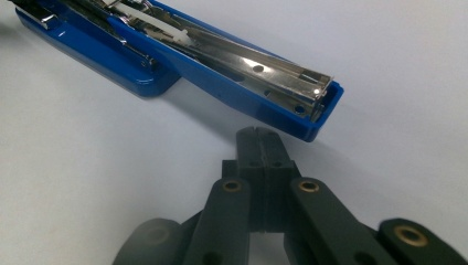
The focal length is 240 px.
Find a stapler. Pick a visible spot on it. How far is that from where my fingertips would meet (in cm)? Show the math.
Where the fingertips would meet: pixel (252, 150), depth ≈ 11.2 cm
Stapler: pixel (182, 56), depth ≈ 10.4 cm
Forward = object depth - fingertip depth = 10.4 - 11.2 = -0.8 cm
Right of the fingertips ≈ -3.1 cm
Down from the fingertips ≈ -4.1 cm
Straight-line distance = √(forward² + right² + down²) = √((-0.8)² + (-3.1)² + (-4.1)²) = 5.2 cm
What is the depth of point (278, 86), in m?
0.087
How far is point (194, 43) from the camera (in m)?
0.107
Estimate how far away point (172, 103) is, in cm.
13.1
